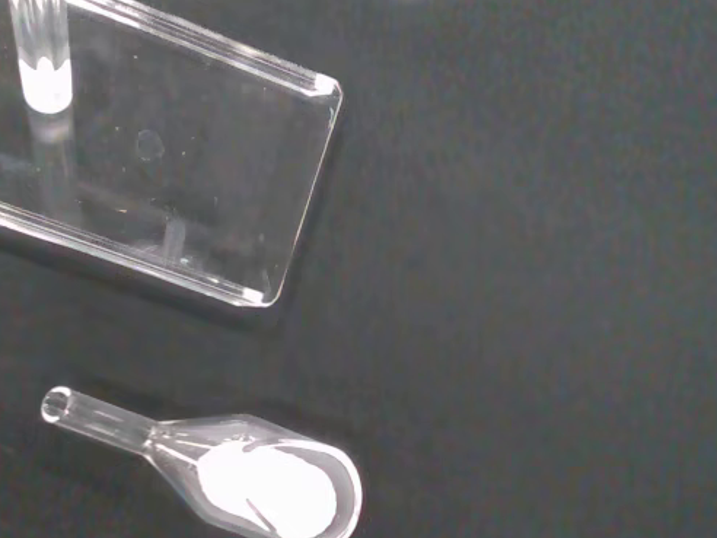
<question>Guess how far point (x=13, y=216) is from the lens. (in cm) A rough figure will do. Write numbers in words.</question>
<answer>Thirty centimetres.</answer>
<question>How far away from the viewer does point (x=379, y=516) sit? (in cm) A rough figure will do. Write numbers in words.</question>
<answer>Thirty-one centimetres.</answer>
<question>How far away from the viewer does point (x=245, y=145) sit? (in cm) A rough figure will do. Write numbers in words.</question>
<answer>Thirty-three centimetres.</answer>
<question>How far from the camera would you say point (x=230, y=121) is? (in cm) A rough figure will do. Write numbers in words.</question>
<answer>Thirty-three centimetres.</answer>
<question>Find the distance between point (x=187, y=400) and the camera. (in cm) A rough figure will do. Write numbers in words.</question>
<answer>Thirty centimetres.</answer>
<question>Give me the range from the camera to point (x=114, y=37). (in cm) A rough figure will do. Write numbers in words.</question>
<answer>Thirty-three centimetres.</answer>
<question>Tell me how far it is between point (x=187, y=400) and point (x=13, y=216). (in cm) A rough figure will do. Write numbers in words.</question>
<answer>Nine centimetres.</answer>
<question>What distance separates point (x=88, y=25) from the camera? (in cm) A rough figure will do. Write numbers in words.</question>
<answer>Thirty-three centimetres.</answer>
